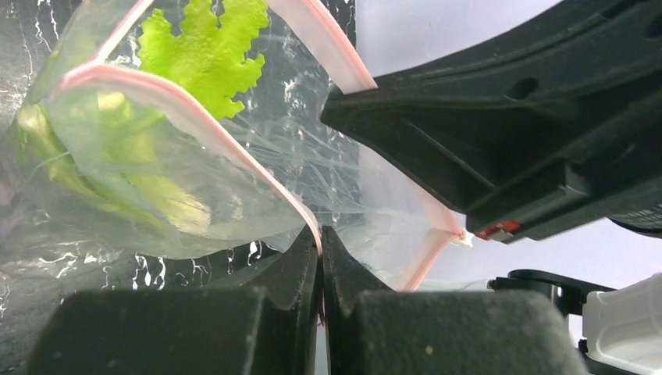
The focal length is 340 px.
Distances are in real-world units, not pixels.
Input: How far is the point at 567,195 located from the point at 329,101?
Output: 97mm.
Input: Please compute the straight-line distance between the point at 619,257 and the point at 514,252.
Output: 162mm.
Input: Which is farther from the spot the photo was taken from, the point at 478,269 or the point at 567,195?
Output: The point at 478,269.
